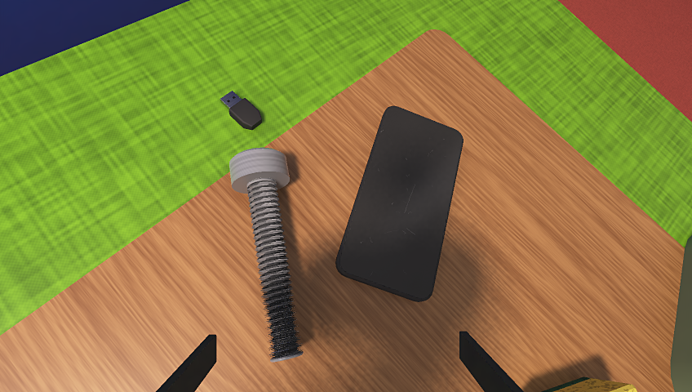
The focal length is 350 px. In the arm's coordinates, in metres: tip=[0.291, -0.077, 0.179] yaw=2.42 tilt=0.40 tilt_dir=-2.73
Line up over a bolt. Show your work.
Bolt: at (269, 241)
Where the gripper would land: (317, 340)
Offset right in the image: about -0.033 m
Offset up in the image: about 0.057 m
Image right, in the arm's axes = (cos(yaw), sin(yaw)) = (cos(2.42), sin(2.42)) = (-0.751, 0.661)
Image up, in the arm's axes = (-sin(yaw), cos(yaw)) = (-0.661, -0.751)
Move = offset right * image right + offset up * image up = -0.033 * (-0.751, 0.661) + 0.057 * (-0.661, -0.751) = (-0.013, -0.065) m
New position = tip + move = (0.291, -0.077) + (-0.013, -0.065) = (0.278, -0.142) m
Distance to move = sqrt((-0.013)^2 + (-0.065)^2) = 0.066 m
Already lined up (within 0.02 m)? 0.066 >= 0.02, so no
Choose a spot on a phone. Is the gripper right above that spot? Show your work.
Phone: at (402, 206)
Where the gripper would land: (317, 340)
Offset right in the image: about 0.061 m
Offset up in the image: about 0.092 m
Image right, in the arm's axes = (cos(yaw), sin(yaw)) = (cos(2.42), sin(2.42)) = (-0.751, 0.661)
Image up, in the arm's axes = (-sin(yaw), cos(yaw)) = (-0.661, -0.751)
Move = offset right * image right + offset up * image up = 0.061 * (-0.751, 0.661) + 0.092 * (-0.661, -0.751) = (-0.107, -0.029) m
New position = tip + move = (0.291, -0.077) + (-0.107, -0.029) = (0.184, -0.106) m
Distance to move = sqrt((-0.107)^2 + (-0.029)^2) = 0.111 m
Lined up (within 0.02 m)? 0.111 >= 0.02, so no
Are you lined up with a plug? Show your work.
Plug: at (241, 111)
Where the gripper would land: (317, 340)
Offset right in the image: about -0.061 m
Offset up in the image: about 0.160 m
Image right, in the arm's axes = (cos(yaw), sin(yaw)) = (cos(2.42), sin(2.42)) = (-0.751, 0.661)
Image up, in the arm's axes = (-sin(yaw), cos(yaw)) = (-0.661, -0.751)
Move = offset right * image right + offset up * image up = -0.061 * (-0.751, 0.661) + 0.160 * (-0.661, -0.751) = (-0.060, -0.160) m
New position = tip + move = (0.291, -0.077) + (-0.060, -0.160) = (0.231, -0.237) m
Distance to move = sqrt((-0.060)^2 + (-0.160)^2) = 0.171 m
Lined up (within 0.02 m)? 0.171 >= 0.02, so no
